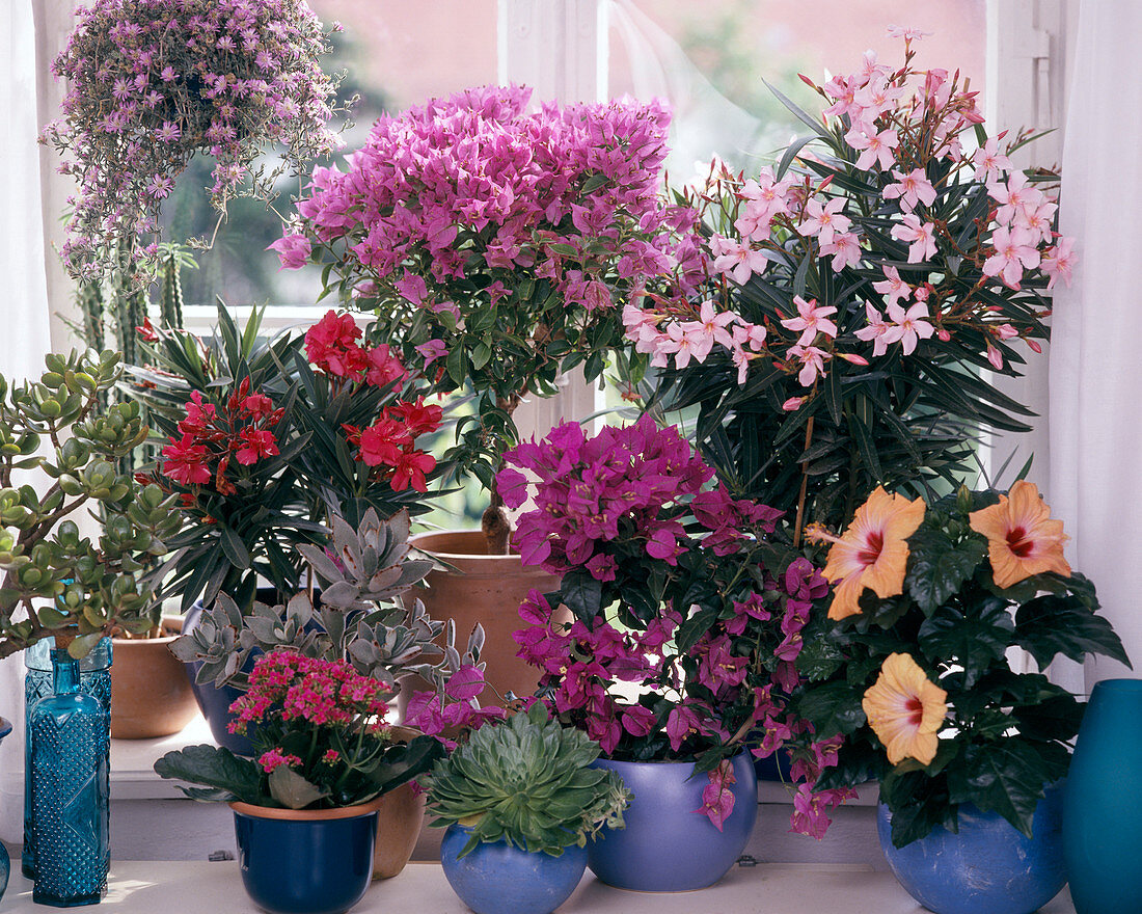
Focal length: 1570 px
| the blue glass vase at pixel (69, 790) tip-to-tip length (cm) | 26 |
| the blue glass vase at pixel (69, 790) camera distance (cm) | 163 |
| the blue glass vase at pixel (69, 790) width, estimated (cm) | 8 |
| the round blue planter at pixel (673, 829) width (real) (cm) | 19 |
